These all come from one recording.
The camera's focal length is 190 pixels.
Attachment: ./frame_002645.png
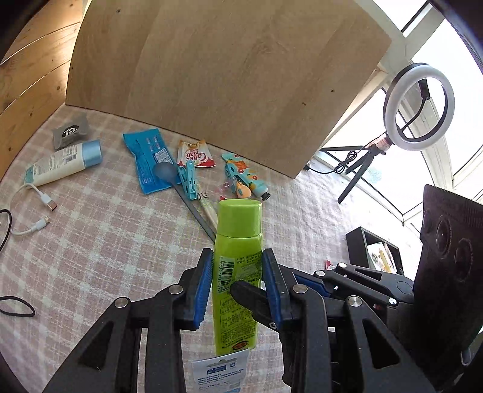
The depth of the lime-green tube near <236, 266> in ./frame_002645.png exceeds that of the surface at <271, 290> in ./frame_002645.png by 26mm.
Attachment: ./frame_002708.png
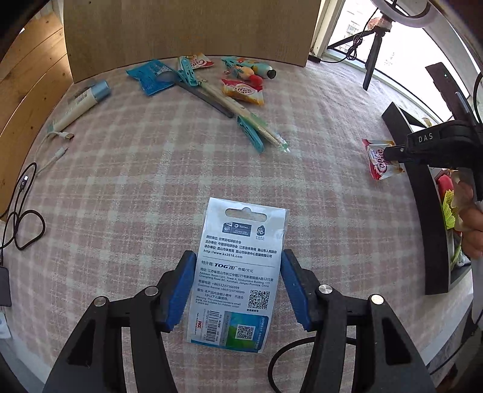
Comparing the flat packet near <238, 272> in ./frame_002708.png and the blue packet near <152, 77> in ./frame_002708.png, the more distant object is the blue packet.
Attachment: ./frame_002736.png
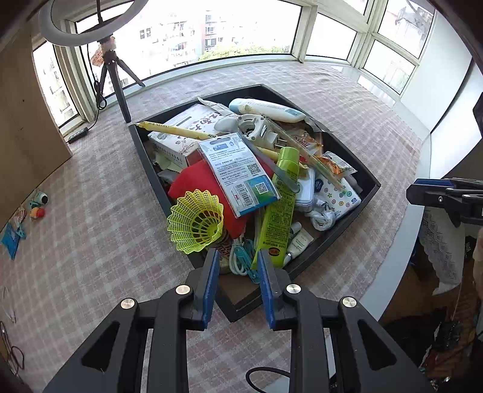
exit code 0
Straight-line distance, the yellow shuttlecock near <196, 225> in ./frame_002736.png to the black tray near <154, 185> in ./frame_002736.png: 82mm.
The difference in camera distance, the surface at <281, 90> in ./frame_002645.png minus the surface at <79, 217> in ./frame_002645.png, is 95mm.
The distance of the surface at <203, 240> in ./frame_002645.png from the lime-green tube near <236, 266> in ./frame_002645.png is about 135mm.
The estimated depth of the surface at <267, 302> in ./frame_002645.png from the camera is 89mm.
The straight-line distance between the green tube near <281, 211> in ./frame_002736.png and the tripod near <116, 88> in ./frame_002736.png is 423mm.
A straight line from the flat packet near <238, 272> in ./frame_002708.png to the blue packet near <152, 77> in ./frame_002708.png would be 310mm long.
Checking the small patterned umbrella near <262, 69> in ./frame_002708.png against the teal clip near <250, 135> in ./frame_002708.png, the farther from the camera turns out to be the small patterned umbrella.
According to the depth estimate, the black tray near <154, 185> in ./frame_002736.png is 219mm from the camera.
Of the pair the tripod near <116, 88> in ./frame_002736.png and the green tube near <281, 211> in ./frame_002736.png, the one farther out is the tripod.
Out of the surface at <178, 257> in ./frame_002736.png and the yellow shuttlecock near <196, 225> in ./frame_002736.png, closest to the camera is the yellow shuttlecock near <196, 225> in ./frame_002736.png.
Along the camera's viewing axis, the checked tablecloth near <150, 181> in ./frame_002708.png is 168mm out.
